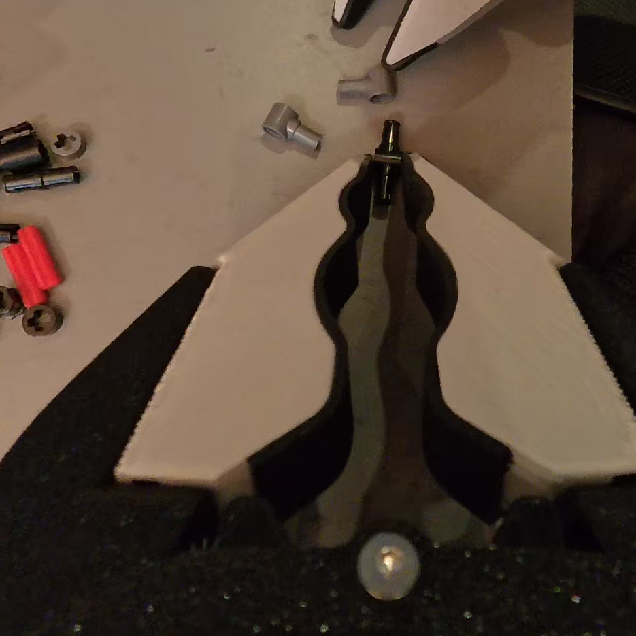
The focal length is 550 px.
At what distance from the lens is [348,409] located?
0.279 ft

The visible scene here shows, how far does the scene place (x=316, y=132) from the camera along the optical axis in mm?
145

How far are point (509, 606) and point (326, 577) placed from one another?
1.7 centimetres

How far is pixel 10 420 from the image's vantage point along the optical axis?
14.4 centimetres

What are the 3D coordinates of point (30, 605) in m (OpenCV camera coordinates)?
(-0.026, 0.026, 0.063)

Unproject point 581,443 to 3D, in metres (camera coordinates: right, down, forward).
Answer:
(0.033, 0.015, 0.067)

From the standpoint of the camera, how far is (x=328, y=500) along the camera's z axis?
0.481 ft

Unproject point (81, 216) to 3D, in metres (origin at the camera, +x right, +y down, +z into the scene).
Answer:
(-0.058, -0.028, 0.146)

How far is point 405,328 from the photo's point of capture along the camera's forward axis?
149 millimetres

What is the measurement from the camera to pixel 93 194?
5.78 inches

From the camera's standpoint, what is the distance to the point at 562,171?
0.152 meters

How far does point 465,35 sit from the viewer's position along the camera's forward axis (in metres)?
0.153

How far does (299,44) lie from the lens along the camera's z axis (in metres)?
0.151
